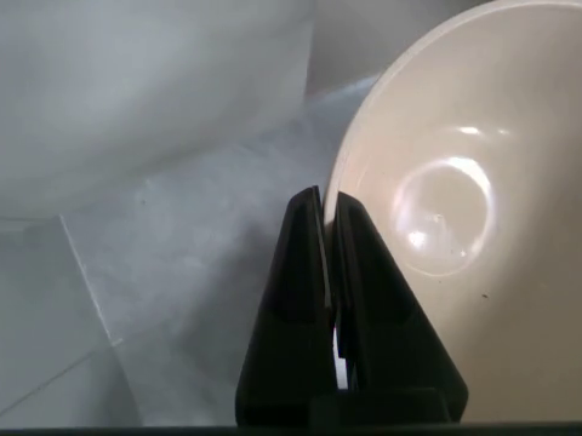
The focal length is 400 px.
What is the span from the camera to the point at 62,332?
54.6 cm

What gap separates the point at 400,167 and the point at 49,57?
0.194 meters

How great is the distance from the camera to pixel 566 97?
0.139 m

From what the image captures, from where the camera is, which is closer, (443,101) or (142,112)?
(443,101)

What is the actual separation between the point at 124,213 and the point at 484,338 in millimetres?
616

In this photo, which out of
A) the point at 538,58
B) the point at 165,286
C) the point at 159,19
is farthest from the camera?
the point at 165,286

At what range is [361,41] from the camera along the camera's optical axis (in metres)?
0.538

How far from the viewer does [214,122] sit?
44.9 cm

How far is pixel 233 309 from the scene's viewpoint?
666mm

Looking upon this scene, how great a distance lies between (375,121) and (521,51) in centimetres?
5.5

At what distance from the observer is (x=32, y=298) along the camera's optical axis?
51.0 centimetres

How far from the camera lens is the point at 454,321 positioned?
0.513 ft

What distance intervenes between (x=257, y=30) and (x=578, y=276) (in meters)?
0.244

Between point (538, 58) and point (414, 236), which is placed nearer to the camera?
point (538, 58)

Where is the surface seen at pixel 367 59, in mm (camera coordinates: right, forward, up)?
(105, 540, 216)

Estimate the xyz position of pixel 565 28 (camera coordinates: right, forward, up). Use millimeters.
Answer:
(84, 119, 58)

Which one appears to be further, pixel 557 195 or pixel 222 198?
pixel 222 198

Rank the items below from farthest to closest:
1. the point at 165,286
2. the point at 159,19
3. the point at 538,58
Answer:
the point at 165,286 → the point at 159,19 → the point at 538,58

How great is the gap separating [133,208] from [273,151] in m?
0.250

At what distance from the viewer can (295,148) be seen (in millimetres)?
668

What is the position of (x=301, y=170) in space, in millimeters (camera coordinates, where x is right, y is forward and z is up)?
(17, 669, 81)

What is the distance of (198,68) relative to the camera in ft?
0.978

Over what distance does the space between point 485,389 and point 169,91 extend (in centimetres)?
29.4
